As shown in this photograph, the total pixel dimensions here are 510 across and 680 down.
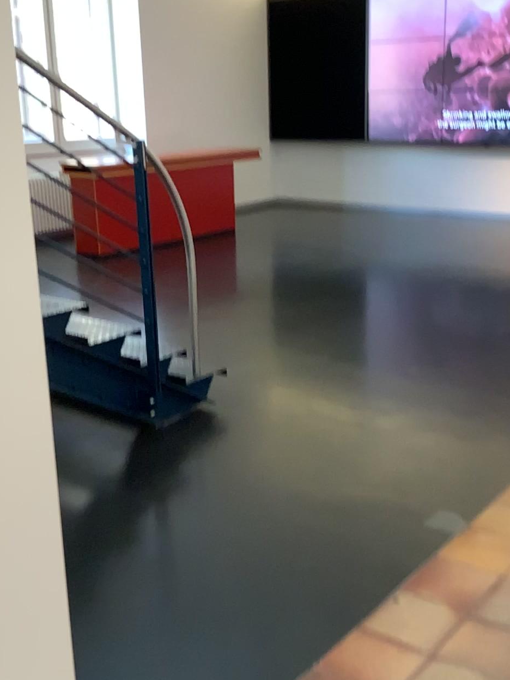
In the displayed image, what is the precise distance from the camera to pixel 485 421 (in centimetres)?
416

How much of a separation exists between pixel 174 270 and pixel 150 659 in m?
2.11

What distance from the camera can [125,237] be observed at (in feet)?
12.0

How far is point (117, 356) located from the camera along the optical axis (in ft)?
12.8

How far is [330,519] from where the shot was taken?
3.23 metres

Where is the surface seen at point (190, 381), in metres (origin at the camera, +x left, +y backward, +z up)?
(0.30, -4.20, -0.19)

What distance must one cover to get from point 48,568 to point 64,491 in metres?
1.88

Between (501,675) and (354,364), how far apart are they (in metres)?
2.67

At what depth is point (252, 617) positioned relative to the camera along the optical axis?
105 inches

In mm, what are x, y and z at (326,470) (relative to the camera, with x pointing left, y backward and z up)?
(-298, -3650, -546)

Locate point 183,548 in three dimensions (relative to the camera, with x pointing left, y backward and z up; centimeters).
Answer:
(25, -306, -72)

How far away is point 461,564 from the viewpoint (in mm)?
2913

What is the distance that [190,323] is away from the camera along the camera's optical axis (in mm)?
4333

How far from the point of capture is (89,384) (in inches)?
153

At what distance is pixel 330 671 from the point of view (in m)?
2.42
